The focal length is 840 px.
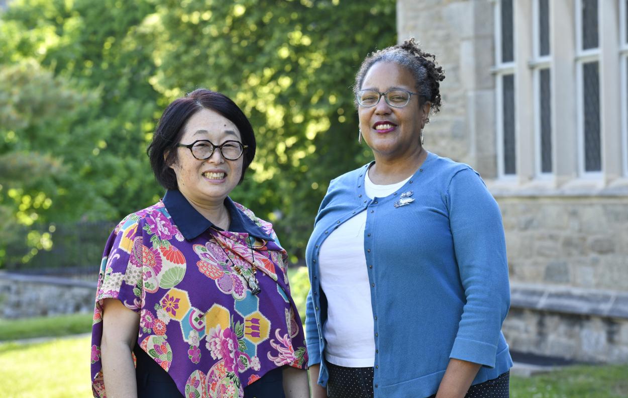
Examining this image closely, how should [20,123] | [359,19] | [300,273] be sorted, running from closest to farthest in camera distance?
[300,273] → [20,123] → [359,19]

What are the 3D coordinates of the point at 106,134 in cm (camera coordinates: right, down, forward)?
(-666, -207, 2689)

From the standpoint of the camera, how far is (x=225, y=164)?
9.26 feet

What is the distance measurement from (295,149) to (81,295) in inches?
238

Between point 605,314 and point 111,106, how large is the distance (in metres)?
23.1

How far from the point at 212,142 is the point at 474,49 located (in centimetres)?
803

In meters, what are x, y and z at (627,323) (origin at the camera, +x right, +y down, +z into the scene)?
(3.16, 1.26, 8.42)

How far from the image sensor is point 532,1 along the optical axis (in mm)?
9844

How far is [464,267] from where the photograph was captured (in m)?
2.68

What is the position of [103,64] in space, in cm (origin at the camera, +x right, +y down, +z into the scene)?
(-734, -469, 2912)

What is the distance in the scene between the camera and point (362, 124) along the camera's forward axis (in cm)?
299

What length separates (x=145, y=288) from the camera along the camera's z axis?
102 inches

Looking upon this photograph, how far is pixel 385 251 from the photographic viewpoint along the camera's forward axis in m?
2.78

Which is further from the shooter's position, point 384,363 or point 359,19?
point 359,19

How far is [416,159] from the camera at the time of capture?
2979mm

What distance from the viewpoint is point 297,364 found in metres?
2.94

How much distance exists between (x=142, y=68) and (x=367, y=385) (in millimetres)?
27540

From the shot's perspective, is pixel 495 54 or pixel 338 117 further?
pixel 338 117

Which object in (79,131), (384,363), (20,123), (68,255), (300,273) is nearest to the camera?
(384,363)

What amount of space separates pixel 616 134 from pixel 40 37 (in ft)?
72.6

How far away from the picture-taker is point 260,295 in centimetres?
281

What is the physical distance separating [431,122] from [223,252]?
844 cm

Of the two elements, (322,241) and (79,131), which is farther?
(79,131)
